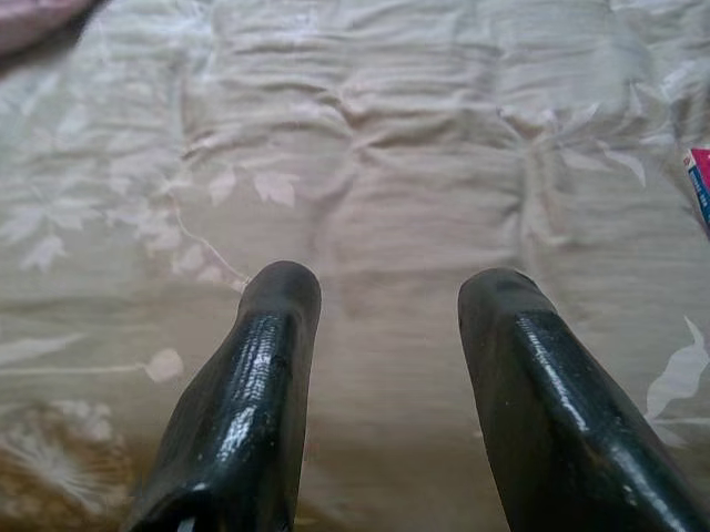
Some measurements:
The real-world distance between pixel (478, 228) and pixel (270, 70) is approximately 24.3 centimetres.
The real-world distance between pixel (53, 204) and pixel (127, 249) is approximately 7.8 centimetres.
The real-world distance between pixel (559, 208) and pixel (660, 353) is approximately 11.1 centimetres.
Of pixel (660, 353) and pixel (559, 208), the more remote from the camera is pixel (559, 208).
As far as I can tell, pixel (127, 249) is 30.4 centimetres from the camera.
Along the camera's viewing axis, pixel (270, 70) is 40.1 centimetres out.
